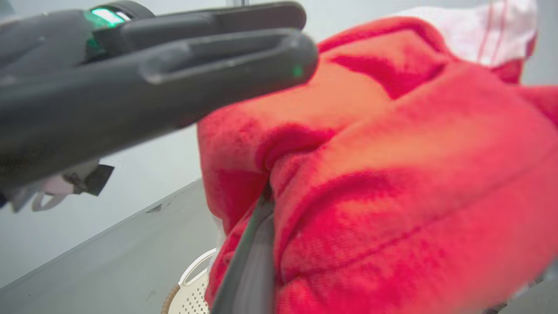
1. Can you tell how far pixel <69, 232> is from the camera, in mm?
approximately 563 mm
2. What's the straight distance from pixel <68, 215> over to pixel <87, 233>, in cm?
approximately 7.5 cm
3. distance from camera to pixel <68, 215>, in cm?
approximately 55.1 cm
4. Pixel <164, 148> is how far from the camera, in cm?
approximately 63.6 cm
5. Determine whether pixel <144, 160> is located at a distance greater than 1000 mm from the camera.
nope
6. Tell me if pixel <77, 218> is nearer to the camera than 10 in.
nope
